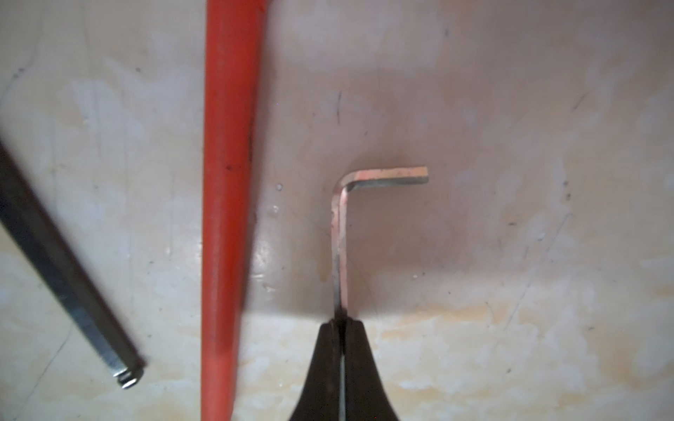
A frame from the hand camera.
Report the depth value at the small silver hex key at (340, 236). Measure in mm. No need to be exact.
92

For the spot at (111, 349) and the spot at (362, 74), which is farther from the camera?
spot at (111, 349)

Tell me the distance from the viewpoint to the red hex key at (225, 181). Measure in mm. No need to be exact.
71

